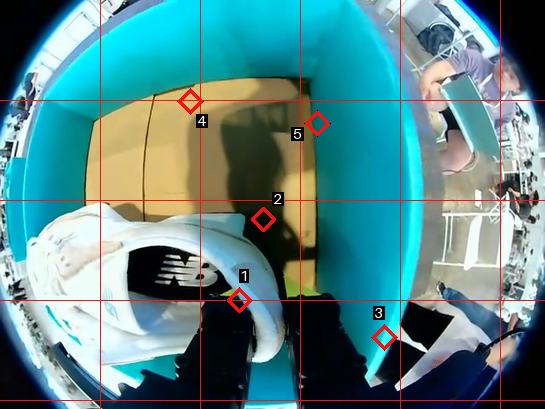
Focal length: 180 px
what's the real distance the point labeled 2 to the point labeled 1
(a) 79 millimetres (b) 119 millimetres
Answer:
b
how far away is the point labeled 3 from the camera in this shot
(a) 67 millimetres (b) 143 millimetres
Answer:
a
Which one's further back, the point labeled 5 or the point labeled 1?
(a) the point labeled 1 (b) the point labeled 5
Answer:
b
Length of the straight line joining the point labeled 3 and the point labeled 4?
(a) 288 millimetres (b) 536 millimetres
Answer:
a
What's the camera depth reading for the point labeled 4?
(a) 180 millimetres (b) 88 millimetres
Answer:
a
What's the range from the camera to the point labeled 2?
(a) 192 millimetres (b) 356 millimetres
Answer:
a
